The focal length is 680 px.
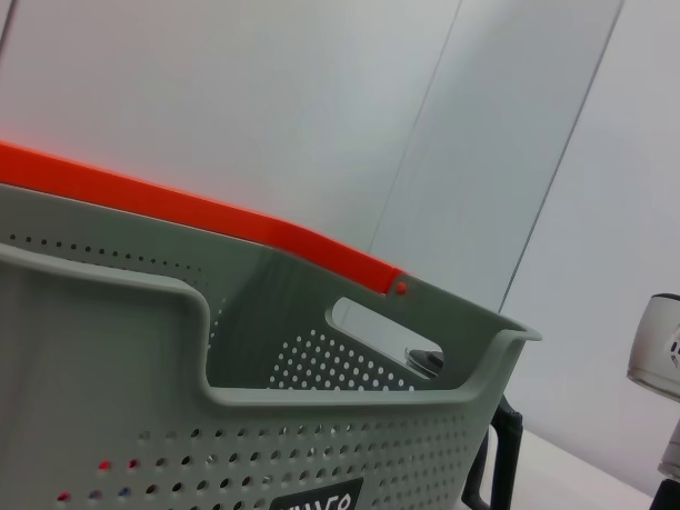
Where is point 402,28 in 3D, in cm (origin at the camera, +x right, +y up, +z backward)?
(5.6, 20.3, -61.0)

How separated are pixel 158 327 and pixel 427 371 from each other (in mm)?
406

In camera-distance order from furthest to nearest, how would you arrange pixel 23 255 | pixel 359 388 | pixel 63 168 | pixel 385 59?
pixel 385 59 → pixel 359 388 → pixel 63 168 → pixel 23 255

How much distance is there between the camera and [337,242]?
53.8cm

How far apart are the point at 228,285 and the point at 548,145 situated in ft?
1.77

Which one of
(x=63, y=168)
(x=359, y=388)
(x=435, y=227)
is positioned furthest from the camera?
(x=435, y=227)

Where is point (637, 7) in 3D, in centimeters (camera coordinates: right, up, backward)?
(38.7, 32.3, -89.8)

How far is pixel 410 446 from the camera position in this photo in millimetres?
335

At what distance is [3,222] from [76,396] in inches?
9.87

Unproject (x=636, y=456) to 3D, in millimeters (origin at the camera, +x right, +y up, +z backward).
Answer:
(379, -258, -882)

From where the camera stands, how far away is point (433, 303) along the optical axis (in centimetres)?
47.7

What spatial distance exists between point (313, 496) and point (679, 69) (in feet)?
2.63

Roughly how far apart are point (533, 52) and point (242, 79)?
420 millimetres

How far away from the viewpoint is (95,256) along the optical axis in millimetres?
453

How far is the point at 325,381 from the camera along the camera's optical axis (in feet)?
1.71

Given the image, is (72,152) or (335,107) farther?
(335,107)

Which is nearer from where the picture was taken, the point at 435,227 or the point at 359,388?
the point at 359,388

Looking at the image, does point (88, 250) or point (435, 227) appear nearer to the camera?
point (88, 250)

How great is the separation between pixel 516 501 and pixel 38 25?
0.59m

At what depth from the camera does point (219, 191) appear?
52.5 centimetres

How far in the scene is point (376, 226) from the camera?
69.0 cm

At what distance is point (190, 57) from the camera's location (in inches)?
18.37

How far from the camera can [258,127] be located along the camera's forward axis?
532 mm
